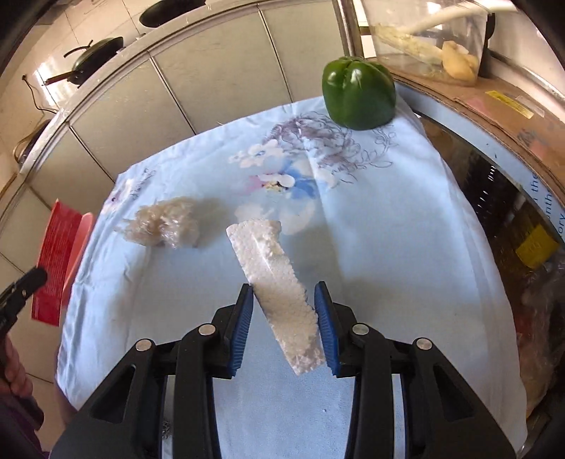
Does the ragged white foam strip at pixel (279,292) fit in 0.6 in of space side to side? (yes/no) no
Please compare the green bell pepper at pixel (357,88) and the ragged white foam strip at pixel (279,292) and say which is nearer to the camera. the ragged white foam strip
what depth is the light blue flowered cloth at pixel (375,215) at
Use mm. about 159 mm
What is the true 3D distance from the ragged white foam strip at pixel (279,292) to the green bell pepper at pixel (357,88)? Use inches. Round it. about 8 in
